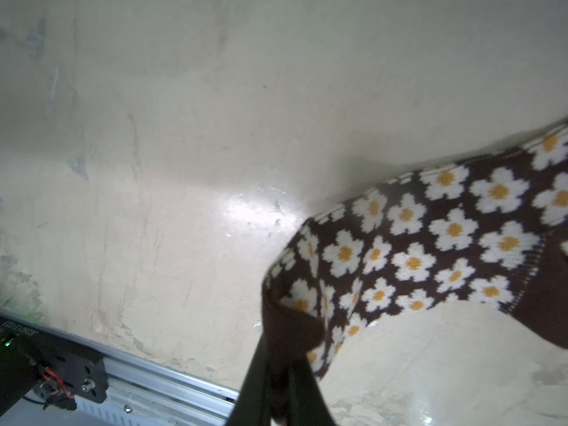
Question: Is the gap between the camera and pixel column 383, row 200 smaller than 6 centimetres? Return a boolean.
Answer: False

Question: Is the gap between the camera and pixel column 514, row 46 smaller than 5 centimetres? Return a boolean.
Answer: False

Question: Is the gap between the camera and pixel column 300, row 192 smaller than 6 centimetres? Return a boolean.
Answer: False

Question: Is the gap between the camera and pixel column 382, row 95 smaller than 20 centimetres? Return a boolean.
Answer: True

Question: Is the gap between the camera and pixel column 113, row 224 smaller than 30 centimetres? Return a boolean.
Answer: True

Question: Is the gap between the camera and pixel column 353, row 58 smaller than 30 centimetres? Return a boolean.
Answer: True

